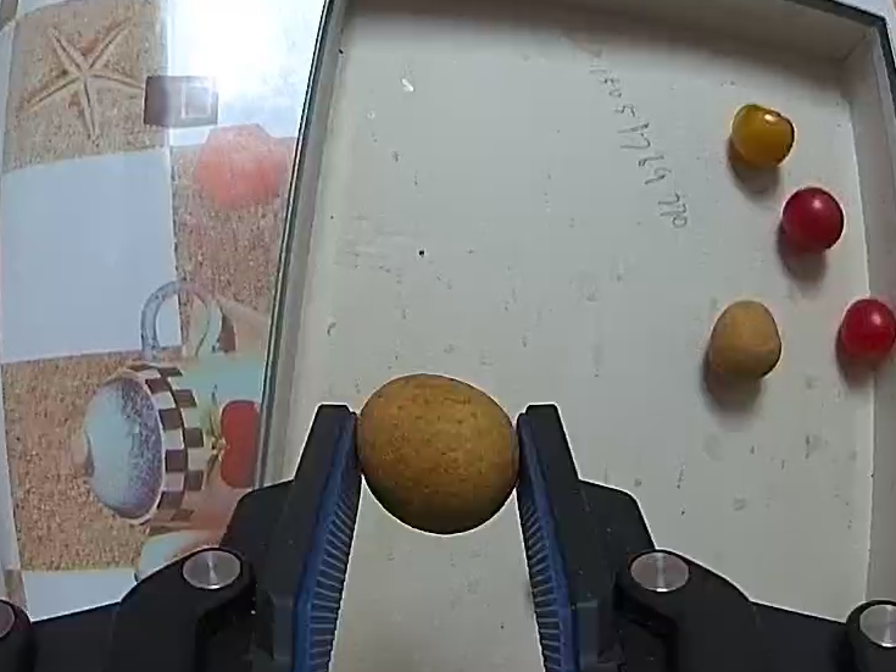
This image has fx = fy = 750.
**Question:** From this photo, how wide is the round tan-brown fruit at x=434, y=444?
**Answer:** 2.4 cm

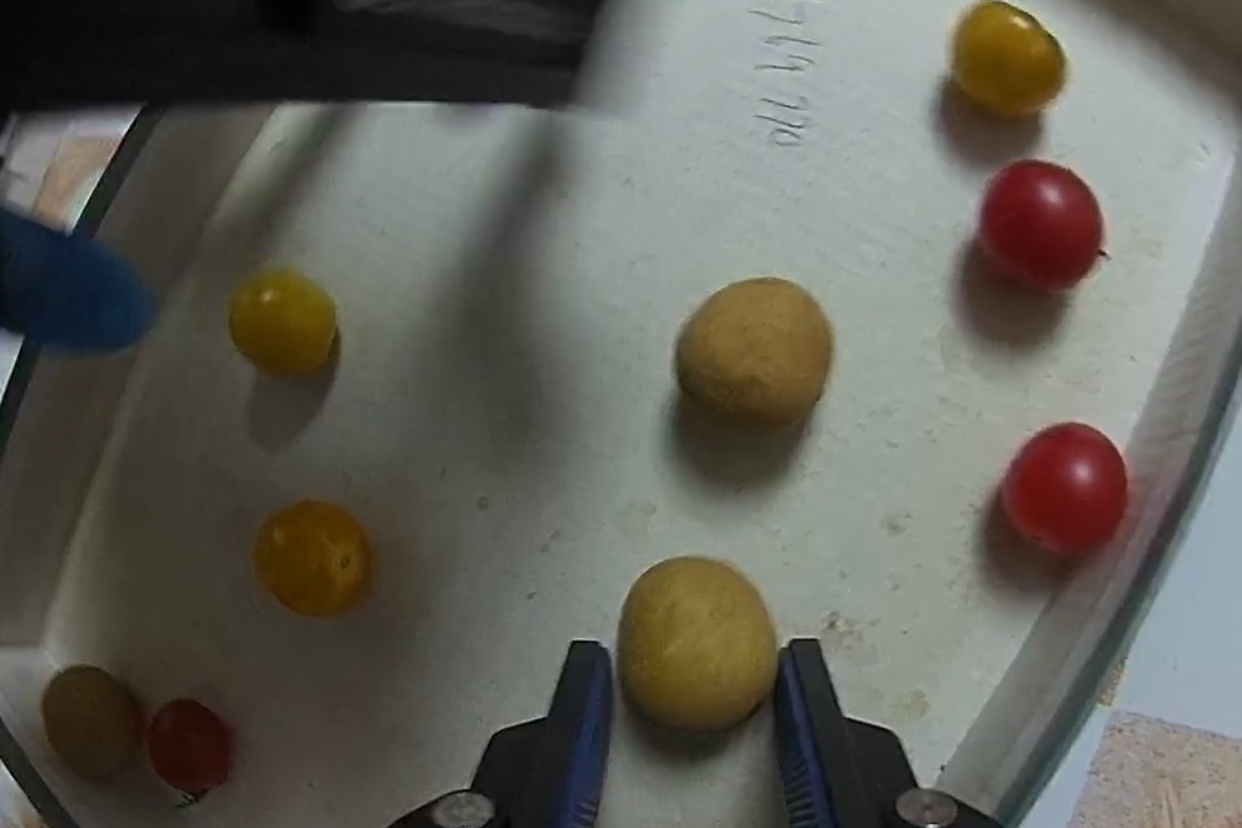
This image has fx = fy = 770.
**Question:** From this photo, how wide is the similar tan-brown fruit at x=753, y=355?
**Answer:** 2.4 cm

